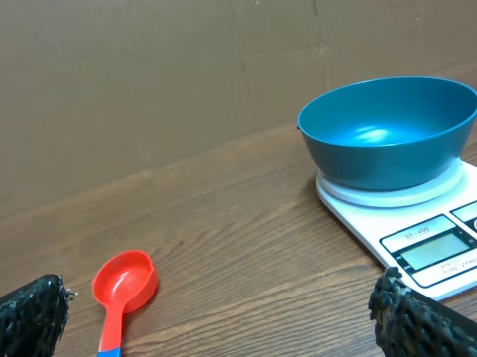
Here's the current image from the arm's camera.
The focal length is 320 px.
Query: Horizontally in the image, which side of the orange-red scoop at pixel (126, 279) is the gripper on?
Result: right
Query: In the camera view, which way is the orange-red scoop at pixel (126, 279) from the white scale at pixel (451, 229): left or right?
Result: left
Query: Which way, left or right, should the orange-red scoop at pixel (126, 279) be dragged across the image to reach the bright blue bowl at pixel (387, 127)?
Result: right
